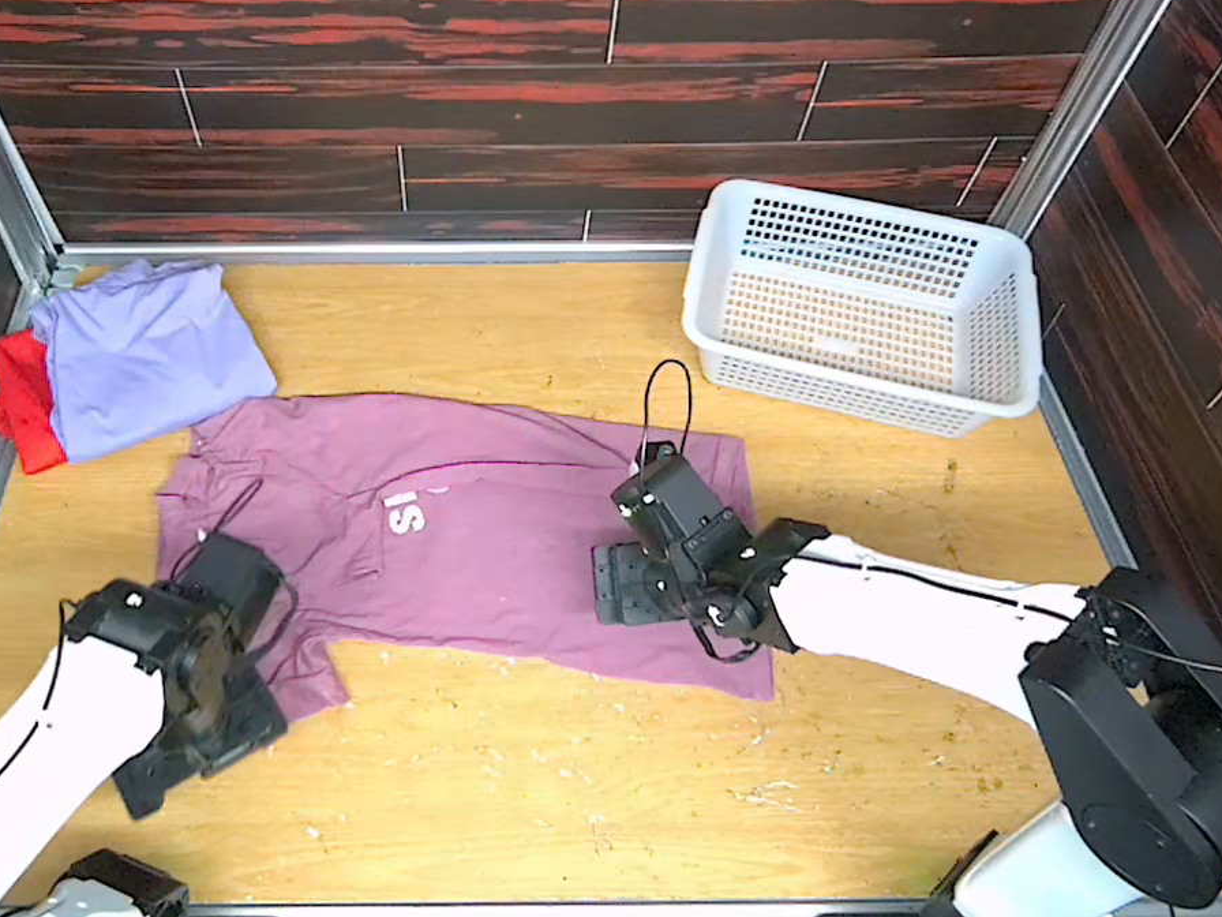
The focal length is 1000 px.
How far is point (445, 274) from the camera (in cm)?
122.0
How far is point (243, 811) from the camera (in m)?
0.83
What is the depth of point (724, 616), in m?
0.66
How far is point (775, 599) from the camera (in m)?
0.63
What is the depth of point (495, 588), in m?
0.96
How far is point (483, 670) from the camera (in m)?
0.91
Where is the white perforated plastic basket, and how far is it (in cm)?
(887, 314), 115.9 cm
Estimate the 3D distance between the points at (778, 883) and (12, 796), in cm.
60.2
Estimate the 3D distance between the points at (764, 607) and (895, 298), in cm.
65.4
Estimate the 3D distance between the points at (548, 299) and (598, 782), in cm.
54.5
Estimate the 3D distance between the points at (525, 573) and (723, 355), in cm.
30.4
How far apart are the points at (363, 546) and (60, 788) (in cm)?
45.2
